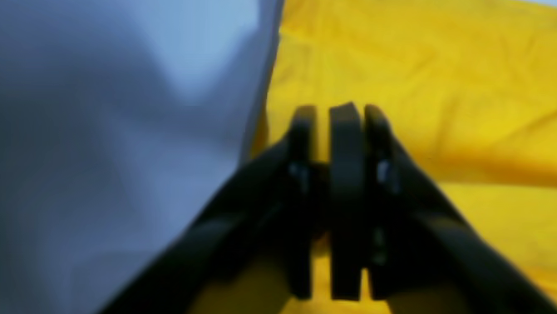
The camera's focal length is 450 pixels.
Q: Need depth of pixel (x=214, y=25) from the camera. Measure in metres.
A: Roughly 0.227 m from the viewpoint.
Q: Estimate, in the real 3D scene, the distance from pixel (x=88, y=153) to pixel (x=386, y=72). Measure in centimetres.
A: About 15.1 cm, straight-line.
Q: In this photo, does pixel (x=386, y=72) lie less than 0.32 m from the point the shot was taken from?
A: yep
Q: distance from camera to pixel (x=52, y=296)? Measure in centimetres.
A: 23.8 cm, roughly.
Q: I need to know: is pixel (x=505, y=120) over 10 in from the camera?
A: nope
